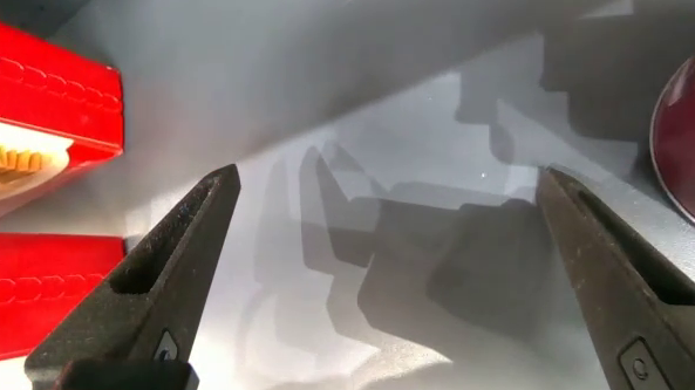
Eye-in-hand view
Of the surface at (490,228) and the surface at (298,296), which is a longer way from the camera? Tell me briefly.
the surface at (298,296)
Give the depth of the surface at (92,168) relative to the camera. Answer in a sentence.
The camera is 241 mm from the surface at (92,168).
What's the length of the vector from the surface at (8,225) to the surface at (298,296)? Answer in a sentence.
It's about 256 mm.
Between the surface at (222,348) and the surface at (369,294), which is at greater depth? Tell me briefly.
The surface at (222,348), by depth.
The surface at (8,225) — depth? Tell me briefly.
About 284 mm from the camera.
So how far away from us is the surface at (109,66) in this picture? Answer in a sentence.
The camera is 246 mm from the surface at (109,66).
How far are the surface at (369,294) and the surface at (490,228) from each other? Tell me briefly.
roughly 52 mm
